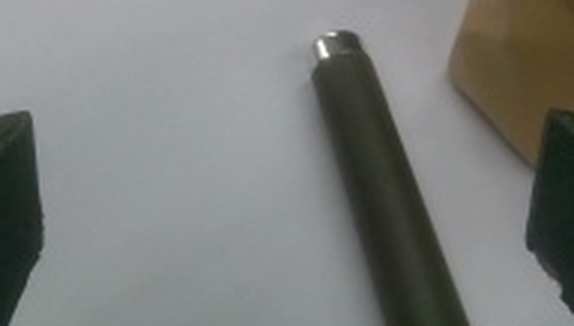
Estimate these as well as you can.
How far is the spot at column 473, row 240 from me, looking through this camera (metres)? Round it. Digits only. 0.18
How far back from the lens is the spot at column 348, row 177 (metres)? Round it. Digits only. 0.18
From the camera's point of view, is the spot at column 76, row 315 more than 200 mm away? no
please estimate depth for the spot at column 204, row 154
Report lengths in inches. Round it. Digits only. 7
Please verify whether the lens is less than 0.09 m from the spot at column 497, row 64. no
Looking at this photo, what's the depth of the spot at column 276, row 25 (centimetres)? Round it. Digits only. 22
